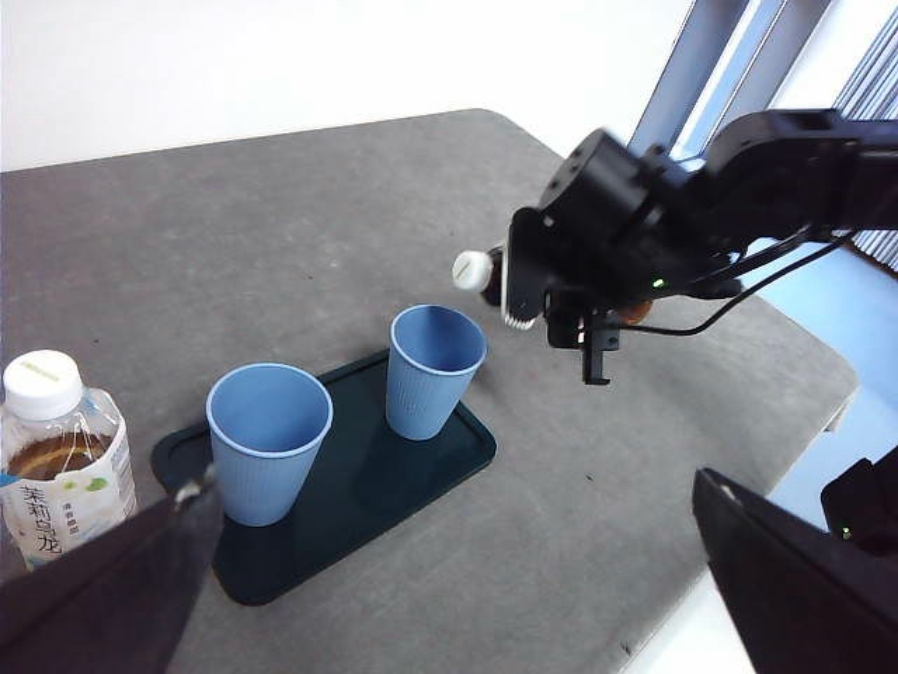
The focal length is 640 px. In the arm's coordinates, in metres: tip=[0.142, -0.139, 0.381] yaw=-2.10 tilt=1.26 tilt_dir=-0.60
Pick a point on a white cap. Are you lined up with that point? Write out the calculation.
White cap: pixel (42, 382)
Where the gripper would land if lowered vertically: below the picture
Gap right in the picture ≈ -0.165 m
Gap up in the picture ≈ 0.138 m
Picture right, in the arm's axes = (cos(yaw), sin(yaw)) = (cos(-2.10), sin(-2.10)) = (-0.505, -0.863)
Picture up, in the arm's axes = (-sin(yaw), cos(yaw)) = (0.863, -0.505)
Move = gap right × picture right + gap up × picture up = -0.165 × (-0.505, -0.863) + 0.138 × (0.863, -0.505) = (0.202, 0.073) m
New position = tip + move = (0.142, -0.139) + (0.202, 0.073) = (0.344, -0.066) m
Distance to move = √(0.202² + 0.073²) = 0.215 m
Lined up (within 0.02 m)? 0.215 ≥ 0.02, so no
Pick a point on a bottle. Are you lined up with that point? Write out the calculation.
Bottle: pixel (66, 480)
Where the gripper would land if lowered vertically: below the picture
Gap right in the picture ≈ -0.153 m
Gap up in the picture ≈ 0.118 m
Picture right, in the arm's axes = (cos(yaw), sin(yaw)) = (cos(-2.10), sin(-2.10)) = (-0.505, -0.863)
Picture up, in the arm's axes = (-sin(yaw), cos(yaw)) = (0.863, -0.505)
Move = gap right × picture right + gap up × picture up = -0.153 × (-0.505, -0.863) + 0.118 × (0.863, -0.505) = (0.179, 0.072) m
New position = tip + move = (0.142, -0.139) + (0.179, 0.072) = (0.321, -0.067) m
Distance to move = √(0.179² + 0.072²) = 0.193 m
Lined up (within 0.02 m)? 0.193 ≥ 0.02, so no
